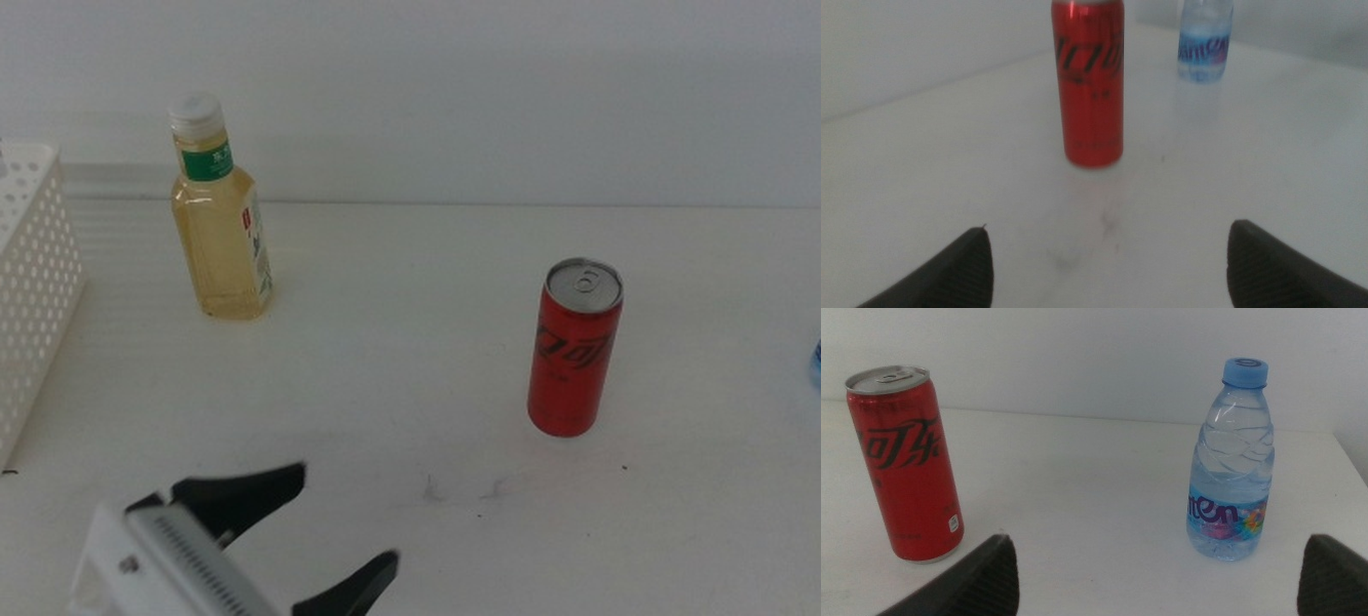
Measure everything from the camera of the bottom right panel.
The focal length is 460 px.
Input: Compute the real length of the can seen at column 906, row 466. (Unit: inches)
Output: A ruler laid along the can seen at column 906, row 466 would read about 6.0 inches.
Input: In this picture, how far from the camera is the can seen at column 906, row 466 in inches?
Output: Measured from the camera, the can seen at column 906, row 466 is 13.0 inches away.
